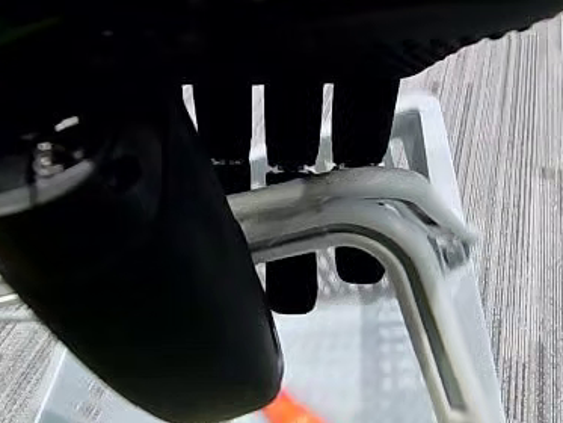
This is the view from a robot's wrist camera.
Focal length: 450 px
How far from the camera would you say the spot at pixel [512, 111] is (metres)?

1.017 metres.

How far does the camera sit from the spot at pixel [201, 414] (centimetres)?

8.7 centimetres.

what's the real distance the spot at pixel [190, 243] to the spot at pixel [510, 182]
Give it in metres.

0.932 metres.

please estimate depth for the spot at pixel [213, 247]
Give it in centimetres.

6.6 centimetres.

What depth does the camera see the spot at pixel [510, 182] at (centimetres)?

88.1 centimetres.

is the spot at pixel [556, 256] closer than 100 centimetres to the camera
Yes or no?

Yes.

